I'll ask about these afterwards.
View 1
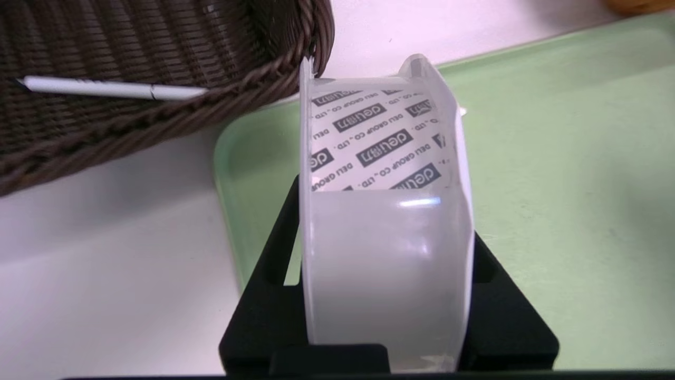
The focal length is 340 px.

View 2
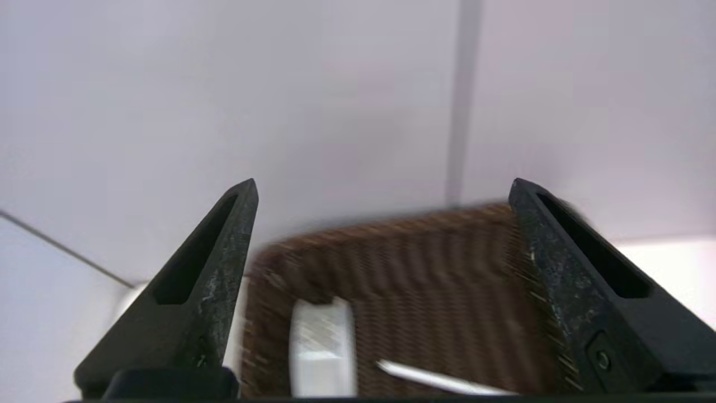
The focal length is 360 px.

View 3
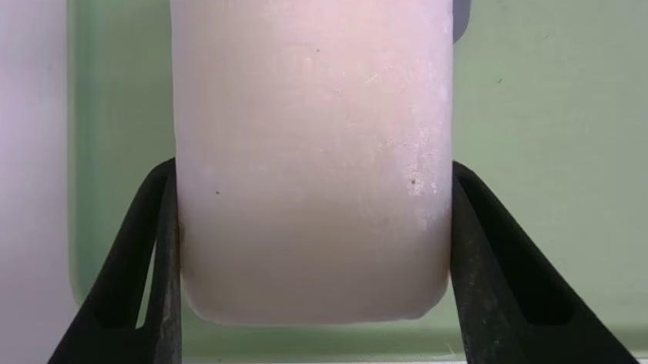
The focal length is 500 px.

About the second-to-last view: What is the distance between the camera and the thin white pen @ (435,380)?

The thin white pen @ (435,380) sits 13.0 inches from the camera.

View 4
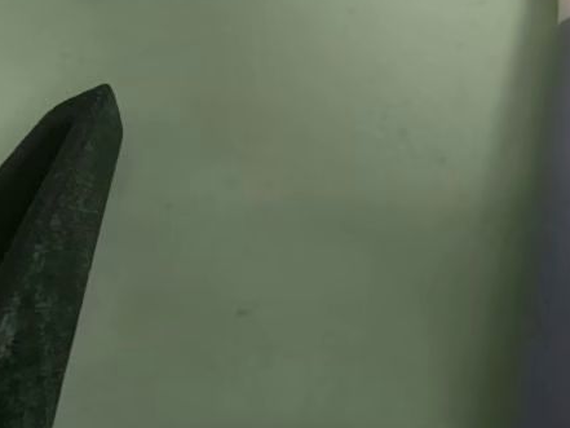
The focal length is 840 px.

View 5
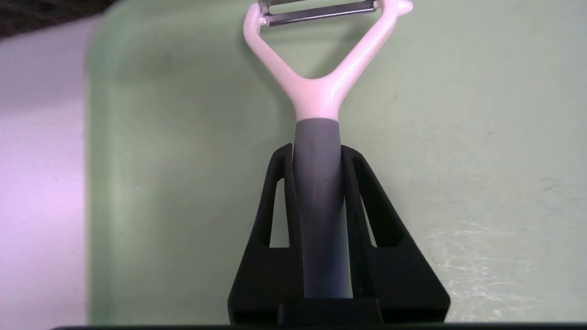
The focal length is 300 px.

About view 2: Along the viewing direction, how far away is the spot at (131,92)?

The camera is separated from the spot at (131,92) by 9.1 inches.

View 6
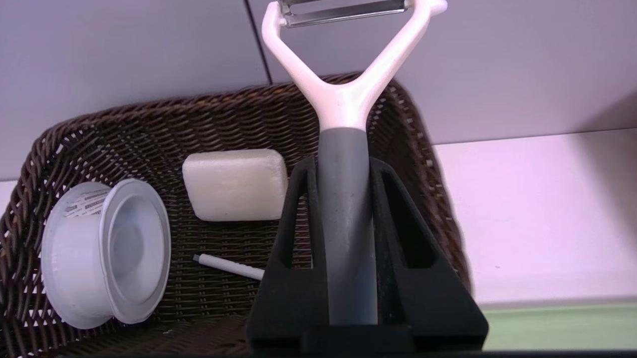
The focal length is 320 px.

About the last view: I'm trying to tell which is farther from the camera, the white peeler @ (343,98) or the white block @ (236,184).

Between the white peeler @ (343,98) and the white block @ (236,184), the greater distance from the camera belongs to the white block.

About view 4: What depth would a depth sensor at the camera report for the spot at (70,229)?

Relative to the camera, the spot at (70,229) sits at a depth of 4.0 inches.

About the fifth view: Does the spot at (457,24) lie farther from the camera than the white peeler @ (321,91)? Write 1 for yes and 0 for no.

1

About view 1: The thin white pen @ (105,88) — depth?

The distance between the lens and the thin white pen @ (105,88) is 9.8 inches.

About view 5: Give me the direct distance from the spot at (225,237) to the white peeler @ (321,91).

The 3D distance between the spot at (225,237) and the white peeler @ (321,91) comes to 3.4 inches.

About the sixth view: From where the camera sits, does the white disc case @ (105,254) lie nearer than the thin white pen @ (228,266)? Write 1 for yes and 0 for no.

1

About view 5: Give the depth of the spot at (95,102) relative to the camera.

Seen from the camera, the spot at (95,102) lies at a depth of 6.7 inches.

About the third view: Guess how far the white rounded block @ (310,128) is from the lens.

The camera sees the white rounded block @ (310,128) at a depth of 3.8 inches.

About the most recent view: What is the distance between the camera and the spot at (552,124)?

From the lens, the spot at (552,124) is about 12.7 inches away.

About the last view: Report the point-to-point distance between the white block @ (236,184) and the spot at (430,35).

Between the white block @ (236,184) and the spot at (430,35), the distance is 7.7 inches.

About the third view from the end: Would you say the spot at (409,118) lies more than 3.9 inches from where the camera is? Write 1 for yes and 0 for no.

1

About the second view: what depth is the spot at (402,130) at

The image puts the spot at (402,130) at a depth of 10.3 inches.

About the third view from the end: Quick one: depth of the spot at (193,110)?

Seen from the camera, the spot at (193,110) lies at a depth of 5.2 inches.

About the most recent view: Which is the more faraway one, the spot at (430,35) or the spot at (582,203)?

Looking at the spot at (430,35) and the spot at (582,203), the one further back is the spot at (582,203).

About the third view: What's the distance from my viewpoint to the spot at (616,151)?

The spot at (616,151) sits 7.8 inches from the camera.

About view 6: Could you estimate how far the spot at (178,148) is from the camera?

From where the picture was taken, the spot at (178,148) is about 11.5 inches away.

